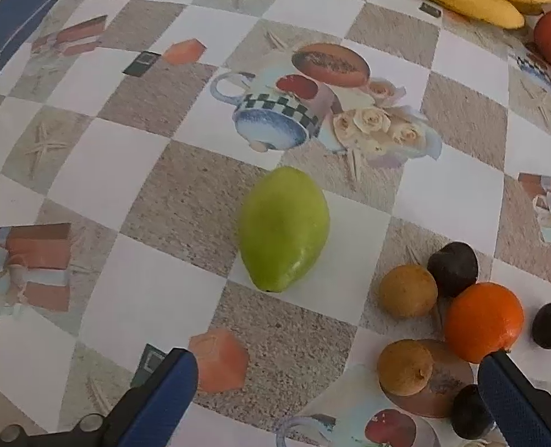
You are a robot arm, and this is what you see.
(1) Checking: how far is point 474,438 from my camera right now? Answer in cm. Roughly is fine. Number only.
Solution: 12
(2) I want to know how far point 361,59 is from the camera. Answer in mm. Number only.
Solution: 210
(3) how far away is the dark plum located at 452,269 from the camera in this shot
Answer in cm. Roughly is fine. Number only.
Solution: 14
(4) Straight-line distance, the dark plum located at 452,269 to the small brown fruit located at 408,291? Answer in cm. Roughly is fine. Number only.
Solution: 3
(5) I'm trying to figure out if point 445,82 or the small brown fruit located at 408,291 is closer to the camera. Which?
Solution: small brown fruit located at 408,291
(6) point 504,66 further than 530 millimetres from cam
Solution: No.
